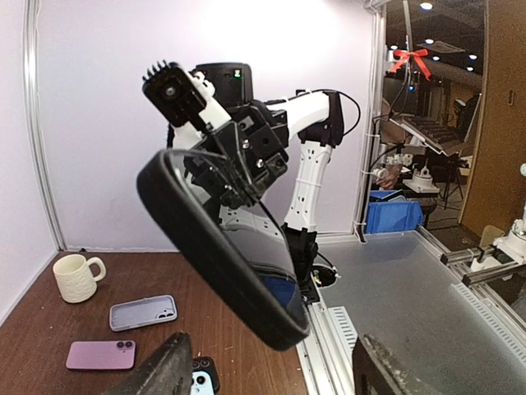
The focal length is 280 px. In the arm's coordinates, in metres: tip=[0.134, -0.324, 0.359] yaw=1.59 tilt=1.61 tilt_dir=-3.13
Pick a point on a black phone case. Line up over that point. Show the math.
Black phone case: pixel (167, 197)
Going straight down, the gripper lands at: (273, 349)
Error right in the picture ≈ -0.027 m
Error up in the picture ≈ -0.002 m
Picture right, in the arm's axes = (cos(yaw), sin(yaw)) = (cos(1.59), sin(1.59)) = (-0.019, 1.000)
Picture up, in the arm's axes = (-sin(yaw), cos(yaw)) = (-1.000, -0.019)
Move = error right × picture right + error up × picture up = -0.027 × (-0.019, 1.000) + (-0.002) × (-1.000, -0.019) = (0.003, -0.027) m
New position = tip + move = (0.134, -0.324) + (0.003, -0.027) = (0.137, -0.351) m
Distance to move = √(0.003² + (-0.027)²) = 0.027 m
Lined up before moving (within 0.02 m)? 0.027 ≥ 0.02, so no
